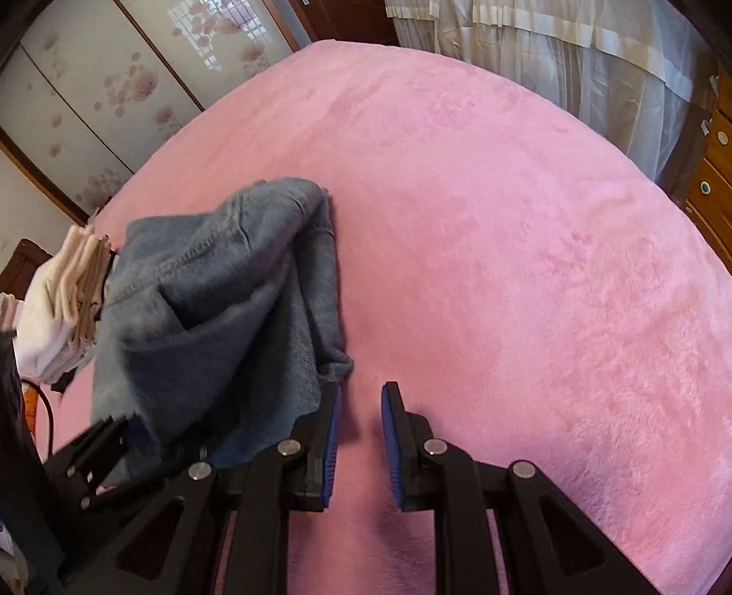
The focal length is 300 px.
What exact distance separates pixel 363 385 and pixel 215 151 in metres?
0.582

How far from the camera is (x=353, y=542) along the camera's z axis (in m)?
0.123

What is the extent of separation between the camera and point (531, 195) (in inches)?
7.19

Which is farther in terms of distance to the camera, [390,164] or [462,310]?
[390,164]

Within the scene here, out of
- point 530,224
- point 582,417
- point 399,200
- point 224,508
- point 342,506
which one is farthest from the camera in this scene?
point 399,200

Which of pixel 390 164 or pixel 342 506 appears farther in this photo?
pixel 390 164

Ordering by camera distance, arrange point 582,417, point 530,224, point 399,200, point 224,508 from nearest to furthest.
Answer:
1. point 224,508
2. point 582,417
3. point 530,224
4. point 399,200

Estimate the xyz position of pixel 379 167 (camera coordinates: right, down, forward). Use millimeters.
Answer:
(13, -118, 249)

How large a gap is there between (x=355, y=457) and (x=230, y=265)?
0.140 m

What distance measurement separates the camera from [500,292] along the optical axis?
160mm

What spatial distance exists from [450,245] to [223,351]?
0.506ft

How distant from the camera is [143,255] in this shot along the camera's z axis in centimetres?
21.6

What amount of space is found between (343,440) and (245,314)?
0.092m

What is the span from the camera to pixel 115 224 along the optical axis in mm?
663

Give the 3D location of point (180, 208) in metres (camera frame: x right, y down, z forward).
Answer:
(-0.314, -0.157, 0.414)

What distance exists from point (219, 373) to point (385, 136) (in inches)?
10.51

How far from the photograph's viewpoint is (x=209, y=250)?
0.192 metres

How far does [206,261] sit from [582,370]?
0.247 metres

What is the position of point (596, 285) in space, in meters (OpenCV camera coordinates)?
(0.141, -0.009, 0.139)

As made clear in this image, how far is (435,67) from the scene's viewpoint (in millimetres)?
335

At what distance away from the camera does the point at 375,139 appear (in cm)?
27.6

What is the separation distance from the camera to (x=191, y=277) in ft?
0.591

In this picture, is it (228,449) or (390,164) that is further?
(390,164)
